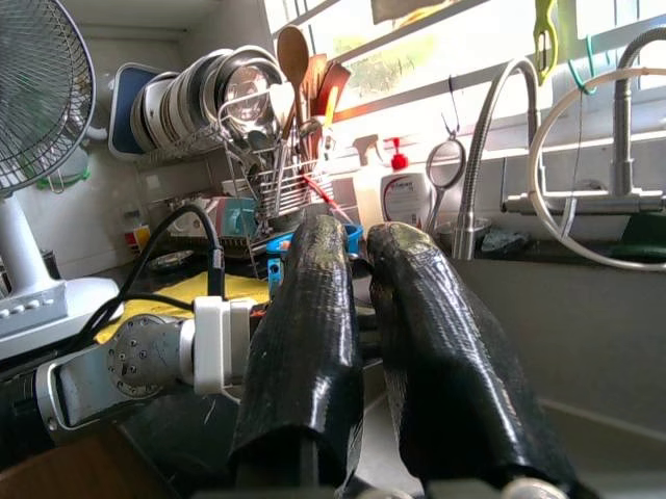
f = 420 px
* **point (17, 152) distance from viewpoint:** 55 centimetres.
* **point (610, 216) distance from viewpoint:** 48 centimetres.
* **point (80, 111) distance from viewpoint:** 58 centimetres.
* **point (537, 188) distance from viewpoint:** 50 centimetres.
